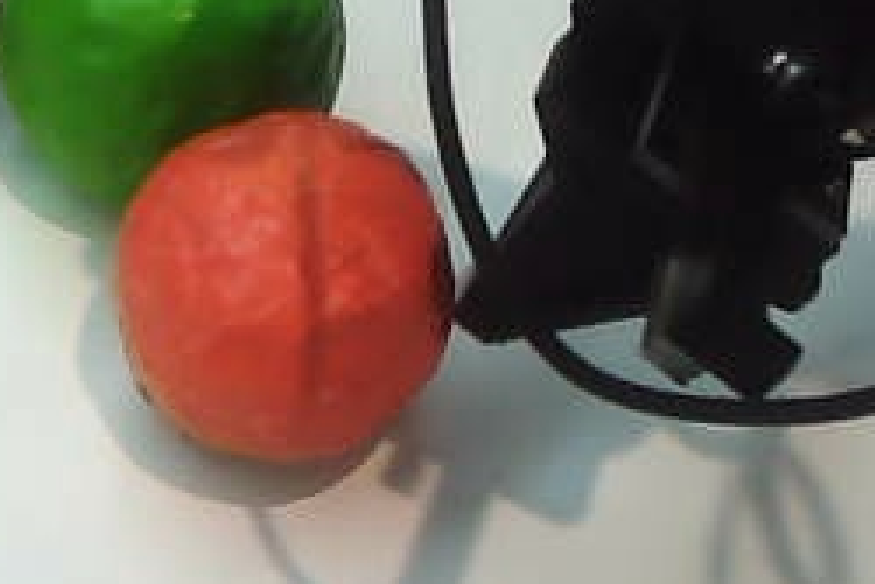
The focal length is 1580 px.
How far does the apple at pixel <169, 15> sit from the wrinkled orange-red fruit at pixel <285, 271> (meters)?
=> roughly 0.071 meters
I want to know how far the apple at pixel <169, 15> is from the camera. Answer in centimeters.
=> roughly 33.6 centimeters
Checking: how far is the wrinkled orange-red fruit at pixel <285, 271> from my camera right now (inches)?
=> roughly 11.8 inches
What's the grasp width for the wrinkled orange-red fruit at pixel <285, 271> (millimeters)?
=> roughly 65 millimeters
